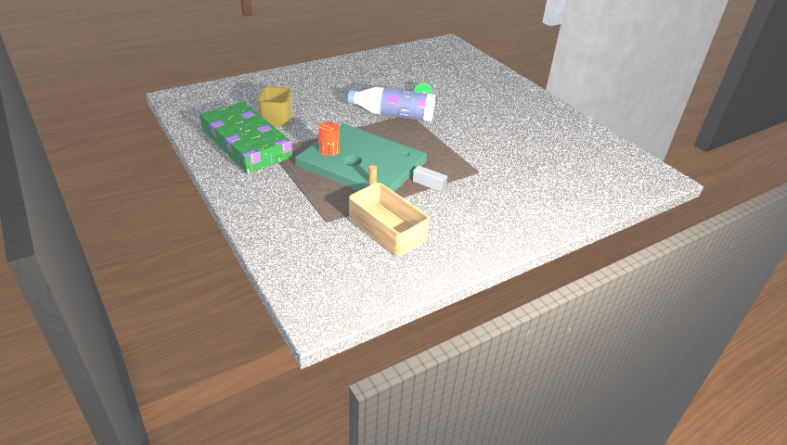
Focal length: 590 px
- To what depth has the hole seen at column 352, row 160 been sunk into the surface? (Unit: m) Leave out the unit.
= 0.015
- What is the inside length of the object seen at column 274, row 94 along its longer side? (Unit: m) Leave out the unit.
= 0.060
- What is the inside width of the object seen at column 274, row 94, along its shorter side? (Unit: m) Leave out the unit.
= 0.053
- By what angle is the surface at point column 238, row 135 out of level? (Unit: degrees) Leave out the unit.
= 0
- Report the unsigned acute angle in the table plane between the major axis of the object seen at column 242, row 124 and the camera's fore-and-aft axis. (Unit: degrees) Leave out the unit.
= 41
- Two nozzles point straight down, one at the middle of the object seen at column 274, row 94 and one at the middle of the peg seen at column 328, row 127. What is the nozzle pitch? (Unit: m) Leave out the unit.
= 0.194
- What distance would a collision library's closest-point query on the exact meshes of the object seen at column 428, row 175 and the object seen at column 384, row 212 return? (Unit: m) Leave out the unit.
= 0.093
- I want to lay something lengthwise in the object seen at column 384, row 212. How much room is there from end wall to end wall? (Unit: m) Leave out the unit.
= 0.119
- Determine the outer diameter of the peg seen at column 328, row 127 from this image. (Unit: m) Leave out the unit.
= 0.038
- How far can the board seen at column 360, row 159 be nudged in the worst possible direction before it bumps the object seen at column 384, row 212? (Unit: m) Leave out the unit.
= 0.011
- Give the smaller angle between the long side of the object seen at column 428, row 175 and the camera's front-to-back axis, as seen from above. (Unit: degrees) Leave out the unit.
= 62
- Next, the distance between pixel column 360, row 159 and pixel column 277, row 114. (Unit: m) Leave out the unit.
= 0.221
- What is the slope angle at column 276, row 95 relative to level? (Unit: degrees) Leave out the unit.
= 90
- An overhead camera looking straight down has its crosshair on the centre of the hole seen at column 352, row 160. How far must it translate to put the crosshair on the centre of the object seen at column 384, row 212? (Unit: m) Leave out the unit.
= 0.182
